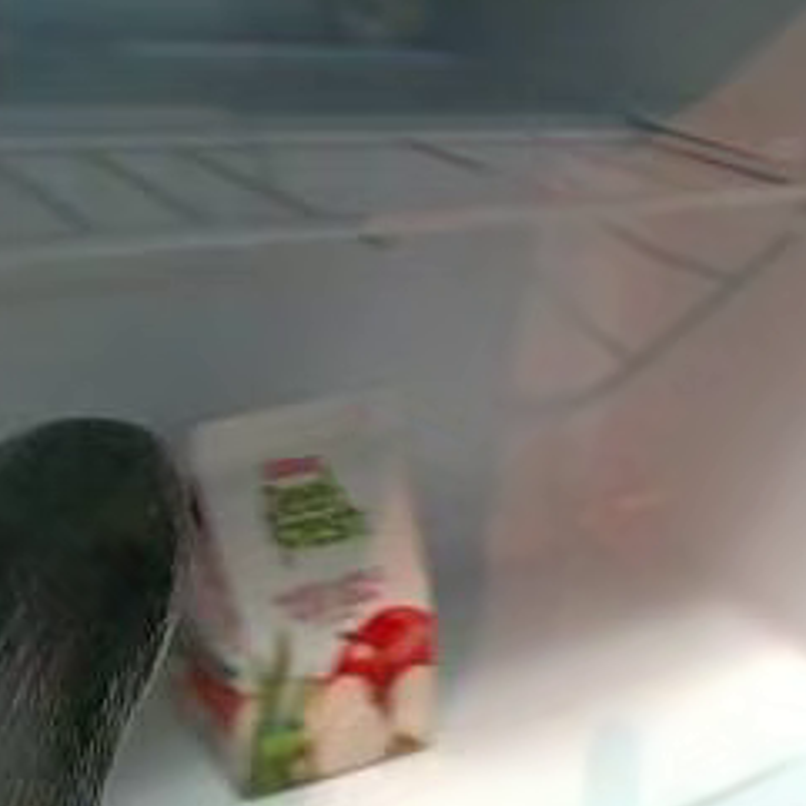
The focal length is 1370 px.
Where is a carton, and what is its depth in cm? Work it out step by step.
Location: (306, 590)
Edges: (271, 408), (333, 778)
Size in pixels = sqrt((333 - 271)^2 + (778 - 408)^2) = 375 px
Actual size: about 11.4 cm
Depth = focal length * actual size / size in pixels = 1370 * 11.4 / 375 = 41.6 cm
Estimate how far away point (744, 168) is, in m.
0.50
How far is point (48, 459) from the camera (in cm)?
8.7
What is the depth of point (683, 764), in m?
0.44
